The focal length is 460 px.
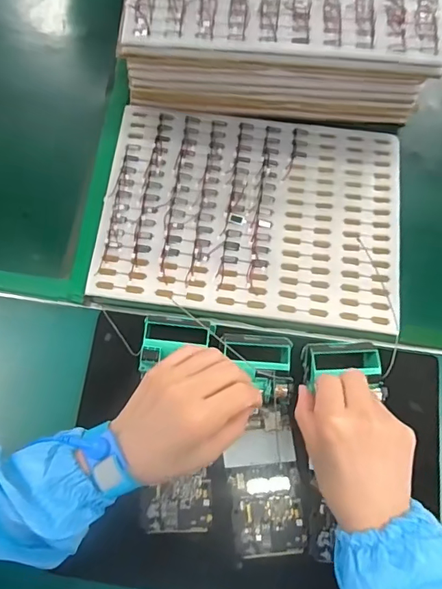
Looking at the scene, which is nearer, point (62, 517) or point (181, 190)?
point (62, 517)

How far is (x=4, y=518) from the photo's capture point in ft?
0.978

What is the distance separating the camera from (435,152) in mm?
574

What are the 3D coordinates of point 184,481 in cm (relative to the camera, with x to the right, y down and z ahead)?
(-3.4, 17.6, 42.2)

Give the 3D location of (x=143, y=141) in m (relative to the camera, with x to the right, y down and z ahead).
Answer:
(-0.090, -0.173, 0.540)

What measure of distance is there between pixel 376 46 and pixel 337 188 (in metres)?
0.134

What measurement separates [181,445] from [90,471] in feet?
0.230

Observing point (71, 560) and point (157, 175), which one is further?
point (157, 175)

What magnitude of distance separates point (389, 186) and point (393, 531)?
361 millimetres

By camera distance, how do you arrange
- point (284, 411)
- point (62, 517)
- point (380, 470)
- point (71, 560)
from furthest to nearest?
point (284, 411), point (71, 560), point (380, 470), point (62, 517)

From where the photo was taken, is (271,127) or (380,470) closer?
(380,470)

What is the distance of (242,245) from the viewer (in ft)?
1.648

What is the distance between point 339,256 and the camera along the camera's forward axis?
1.663 feet

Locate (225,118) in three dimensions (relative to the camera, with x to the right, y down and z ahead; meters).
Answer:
(0.003, -0.203, 0.560)

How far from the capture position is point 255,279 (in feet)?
1.601

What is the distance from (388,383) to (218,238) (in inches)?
9.14

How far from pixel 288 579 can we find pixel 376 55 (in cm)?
49.7

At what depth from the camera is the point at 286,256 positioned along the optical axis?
50.2 centimetres

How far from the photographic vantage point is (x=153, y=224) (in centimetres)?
50.2

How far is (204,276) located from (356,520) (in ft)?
0.860

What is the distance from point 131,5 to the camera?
1.574 feet

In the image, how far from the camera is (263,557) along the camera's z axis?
1.324 feet

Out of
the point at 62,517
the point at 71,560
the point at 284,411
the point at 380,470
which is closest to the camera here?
the point at 62,517
